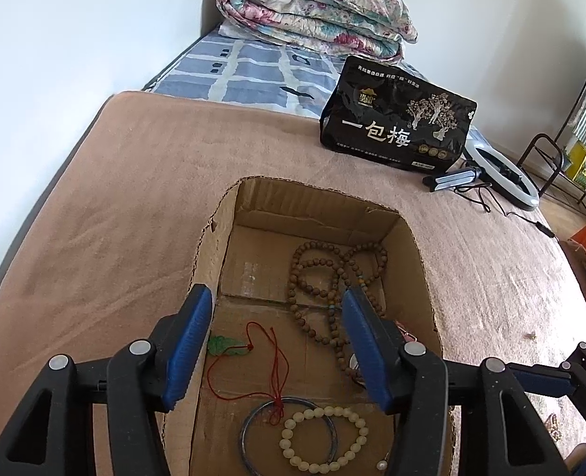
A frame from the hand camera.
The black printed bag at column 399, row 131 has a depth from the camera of 39 cm.
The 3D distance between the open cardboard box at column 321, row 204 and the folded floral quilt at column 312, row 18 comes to 90 cm.
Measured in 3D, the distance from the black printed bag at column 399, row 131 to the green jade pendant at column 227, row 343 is 37 cm.
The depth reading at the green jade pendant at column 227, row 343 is 21 cm.
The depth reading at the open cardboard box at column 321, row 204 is 27 cm.
